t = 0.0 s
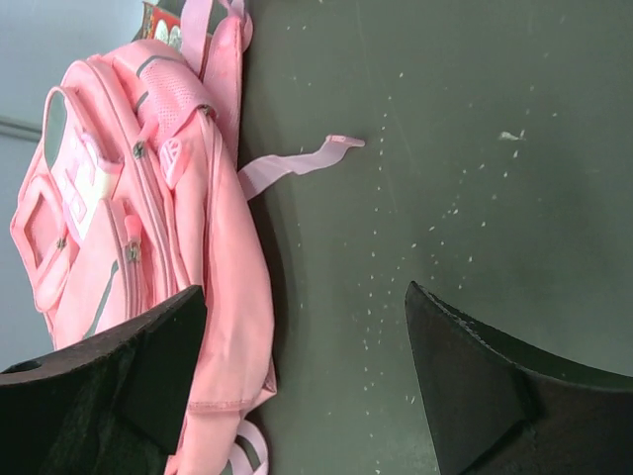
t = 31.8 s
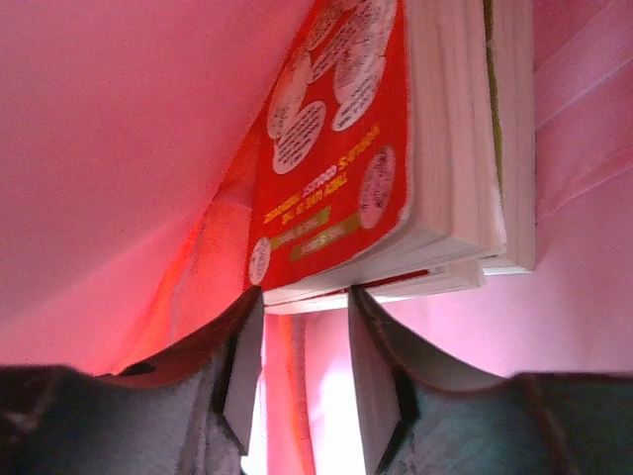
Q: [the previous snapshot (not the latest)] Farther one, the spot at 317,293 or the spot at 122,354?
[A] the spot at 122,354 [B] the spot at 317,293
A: B
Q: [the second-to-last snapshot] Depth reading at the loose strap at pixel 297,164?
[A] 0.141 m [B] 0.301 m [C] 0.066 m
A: B
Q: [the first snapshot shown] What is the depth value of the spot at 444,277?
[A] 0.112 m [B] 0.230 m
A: B
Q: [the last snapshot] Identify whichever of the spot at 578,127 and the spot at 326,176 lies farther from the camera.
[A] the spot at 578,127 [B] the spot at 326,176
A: A
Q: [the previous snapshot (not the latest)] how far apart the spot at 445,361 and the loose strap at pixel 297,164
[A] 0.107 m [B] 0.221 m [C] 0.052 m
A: B
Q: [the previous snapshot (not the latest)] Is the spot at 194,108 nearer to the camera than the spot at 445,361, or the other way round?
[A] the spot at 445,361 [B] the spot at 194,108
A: A
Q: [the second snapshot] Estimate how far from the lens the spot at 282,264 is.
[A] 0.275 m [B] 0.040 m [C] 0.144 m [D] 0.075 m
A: C
